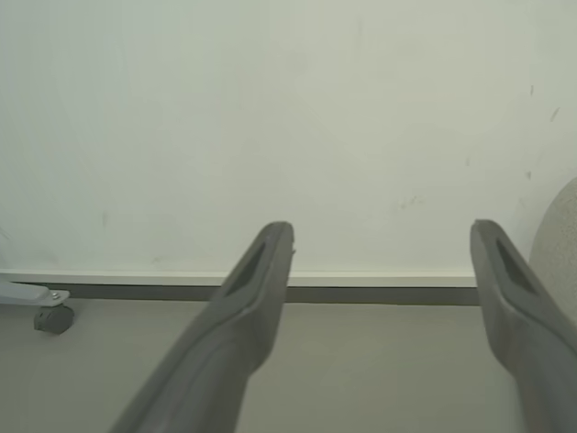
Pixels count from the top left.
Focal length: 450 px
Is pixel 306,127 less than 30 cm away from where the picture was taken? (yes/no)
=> no
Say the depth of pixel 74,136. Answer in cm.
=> The depth is 82.6 cm.
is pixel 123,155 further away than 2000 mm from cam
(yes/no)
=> no
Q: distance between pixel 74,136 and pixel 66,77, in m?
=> Looks like 0.097 m.
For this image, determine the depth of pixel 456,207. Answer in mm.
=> Around 652 mm.
